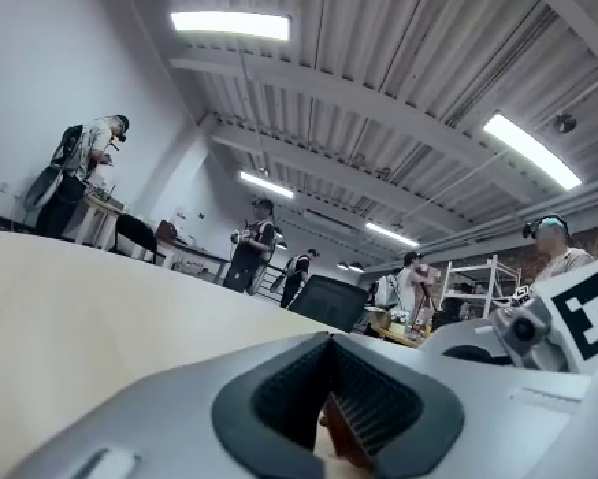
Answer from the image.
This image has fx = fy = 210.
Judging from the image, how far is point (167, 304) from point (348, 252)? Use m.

4.78

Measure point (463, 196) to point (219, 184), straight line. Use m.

5.44

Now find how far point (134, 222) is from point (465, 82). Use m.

3.20

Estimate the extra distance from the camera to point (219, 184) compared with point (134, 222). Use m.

3.76

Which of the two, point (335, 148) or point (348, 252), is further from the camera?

point (348, 252)

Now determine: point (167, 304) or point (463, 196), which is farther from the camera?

point (463, 196)

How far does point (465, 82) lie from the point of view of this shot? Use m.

1.30

